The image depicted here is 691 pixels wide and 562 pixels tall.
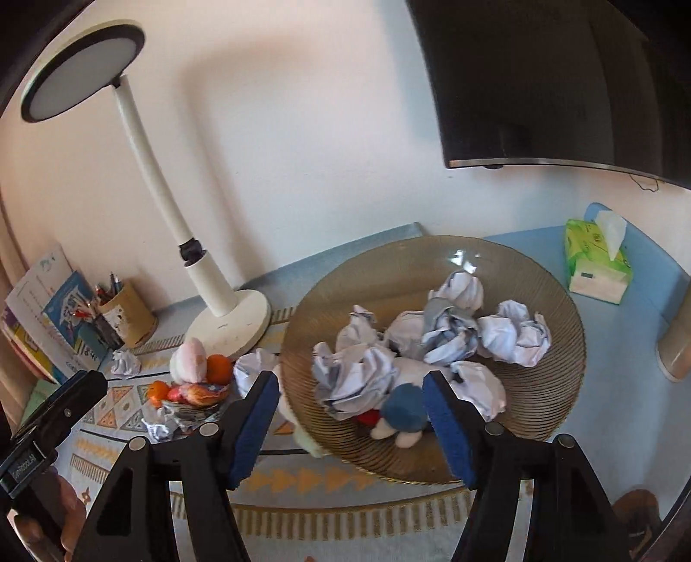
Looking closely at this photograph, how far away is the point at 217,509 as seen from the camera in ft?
0.141

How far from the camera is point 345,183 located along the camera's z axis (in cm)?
35.5

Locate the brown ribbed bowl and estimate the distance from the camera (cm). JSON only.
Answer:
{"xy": [557, 384], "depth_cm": 15.5}

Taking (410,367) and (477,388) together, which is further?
(410,367)

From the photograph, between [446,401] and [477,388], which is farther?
[477,388]

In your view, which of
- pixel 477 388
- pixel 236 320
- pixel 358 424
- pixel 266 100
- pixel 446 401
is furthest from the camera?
pixel 236 320

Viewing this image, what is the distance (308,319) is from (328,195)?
20.0cm

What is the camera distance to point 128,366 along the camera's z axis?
0.348 meters

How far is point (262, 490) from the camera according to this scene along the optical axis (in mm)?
198

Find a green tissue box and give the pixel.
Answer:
(597,266)

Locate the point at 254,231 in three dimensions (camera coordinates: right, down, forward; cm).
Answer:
(-15.0, -12.0, 39.5)

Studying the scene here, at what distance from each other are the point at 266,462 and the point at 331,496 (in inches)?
2.94

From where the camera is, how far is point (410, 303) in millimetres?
325

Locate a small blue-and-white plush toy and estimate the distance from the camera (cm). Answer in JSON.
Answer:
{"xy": [404, 415], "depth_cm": 18.6}

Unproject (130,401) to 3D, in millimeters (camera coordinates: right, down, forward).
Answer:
(-370, 161, 317)

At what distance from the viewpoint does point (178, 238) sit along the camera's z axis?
31.4 centimetres

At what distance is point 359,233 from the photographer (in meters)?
0.409

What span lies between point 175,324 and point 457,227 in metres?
0.548

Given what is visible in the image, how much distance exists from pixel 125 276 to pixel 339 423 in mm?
547

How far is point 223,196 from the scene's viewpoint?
0.351 meters

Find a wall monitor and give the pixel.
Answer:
(561, 87)
